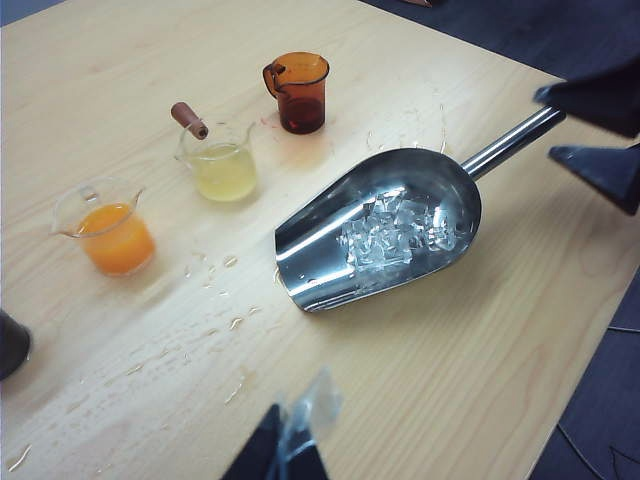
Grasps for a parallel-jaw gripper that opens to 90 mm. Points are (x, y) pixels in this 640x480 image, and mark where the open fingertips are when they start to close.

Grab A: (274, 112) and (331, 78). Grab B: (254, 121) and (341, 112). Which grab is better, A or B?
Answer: A

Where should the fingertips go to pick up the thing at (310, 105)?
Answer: [[255, 97], [338, 92]]

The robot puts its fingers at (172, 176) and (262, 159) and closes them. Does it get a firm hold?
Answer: Yes

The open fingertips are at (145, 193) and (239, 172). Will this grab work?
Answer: No

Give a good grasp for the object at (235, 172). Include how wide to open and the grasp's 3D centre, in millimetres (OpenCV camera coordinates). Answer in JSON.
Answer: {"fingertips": [[174, 171], [263, 150]], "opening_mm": 86, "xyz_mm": [-105, -78, 438]}

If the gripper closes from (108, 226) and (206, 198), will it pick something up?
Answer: No

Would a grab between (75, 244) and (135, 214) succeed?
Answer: No

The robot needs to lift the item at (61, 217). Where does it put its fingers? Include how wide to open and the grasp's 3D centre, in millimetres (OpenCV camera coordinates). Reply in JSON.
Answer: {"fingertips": [[54, 255], [154, 205]], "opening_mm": 85, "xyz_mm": [-183, -10, 374]}

